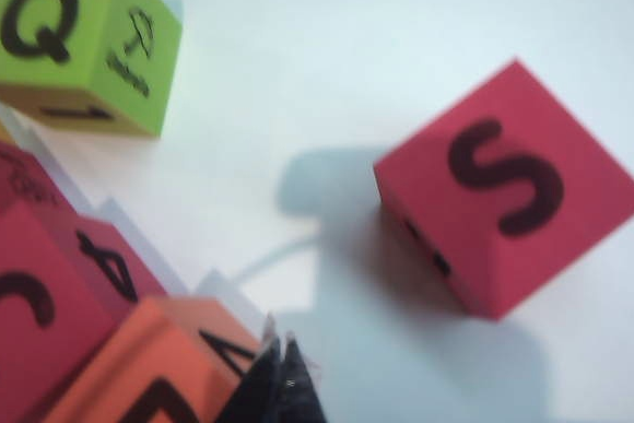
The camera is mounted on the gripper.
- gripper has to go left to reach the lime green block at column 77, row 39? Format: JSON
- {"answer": true}
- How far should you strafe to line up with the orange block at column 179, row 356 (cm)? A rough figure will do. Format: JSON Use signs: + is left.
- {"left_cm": 3}
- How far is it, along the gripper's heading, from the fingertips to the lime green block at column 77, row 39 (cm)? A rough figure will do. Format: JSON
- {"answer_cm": 10}
